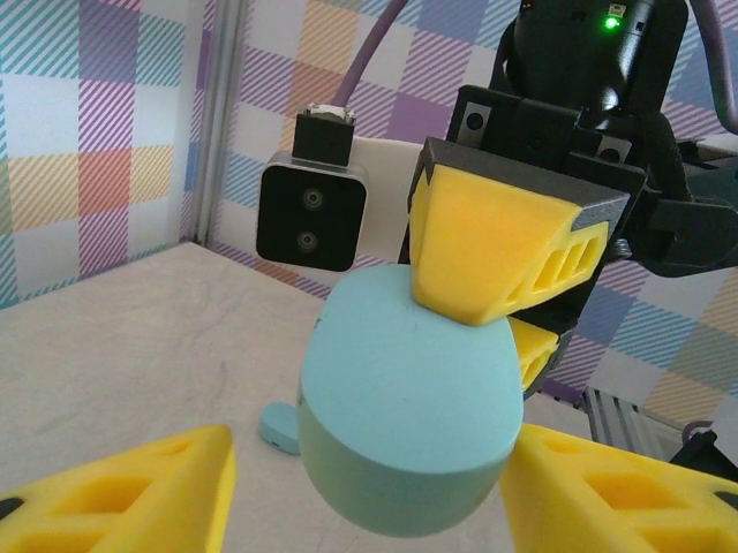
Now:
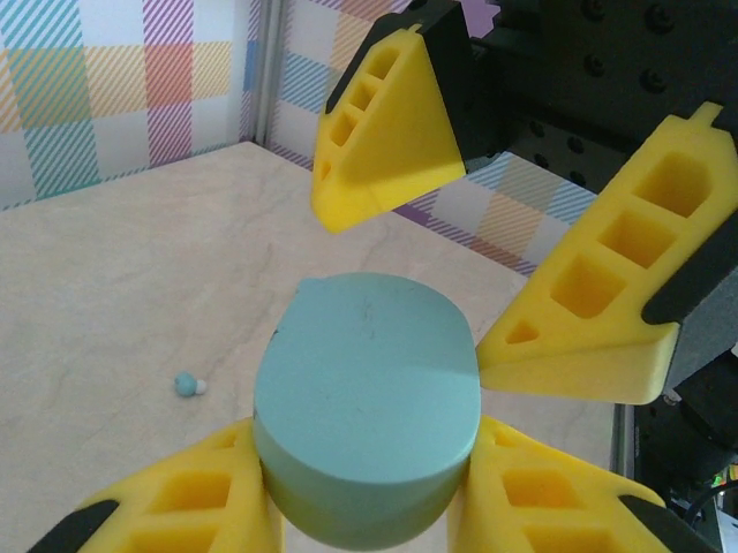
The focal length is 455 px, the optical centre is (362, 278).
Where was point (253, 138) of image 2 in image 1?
[194, 238]
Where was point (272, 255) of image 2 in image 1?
[227, 375]
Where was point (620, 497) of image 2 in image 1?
on the gripper
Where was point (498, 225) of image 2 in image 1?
hidden
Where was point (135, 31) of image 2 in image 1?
[69, 140]
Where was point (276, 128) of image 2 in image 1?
[218, 227]
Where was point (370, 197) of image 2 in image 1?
hidden
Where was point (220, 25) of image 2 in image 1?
[161, 130]
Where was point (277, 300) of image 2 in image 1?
[238, 432]
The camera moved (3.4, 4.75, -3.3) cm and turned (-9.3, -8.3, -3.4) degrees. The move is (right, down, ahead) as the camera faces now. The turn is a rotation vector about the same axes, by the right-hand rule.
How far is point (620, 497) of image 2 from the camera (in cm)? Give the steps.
Same point in image 1: it moves with the camera, so can't triangulate
Depth by eye ≈ 6.1 cm
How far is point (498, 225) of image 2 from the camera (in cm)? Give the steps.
Same point in image 1: hidden, so can't triangulate
Depth by eye ≈ 77.0 cm
